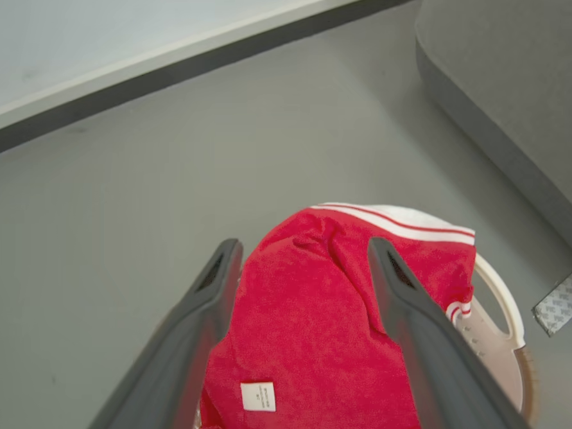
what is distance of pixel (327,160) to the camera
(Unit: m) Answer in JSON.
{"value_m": 0.516}
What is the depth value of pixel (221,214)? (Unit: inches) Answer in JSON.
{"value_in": 18.6}
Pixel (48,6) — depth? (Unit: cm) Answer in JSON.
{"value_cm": 39.9}
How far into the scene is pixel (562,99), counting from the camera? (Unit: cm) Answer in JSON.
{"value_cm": 32.2}
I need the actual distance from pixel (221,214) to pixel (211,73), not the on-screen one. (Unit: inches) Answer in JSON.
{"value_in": 11.5}
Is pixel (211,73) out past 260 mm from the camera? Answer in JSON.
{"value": true}
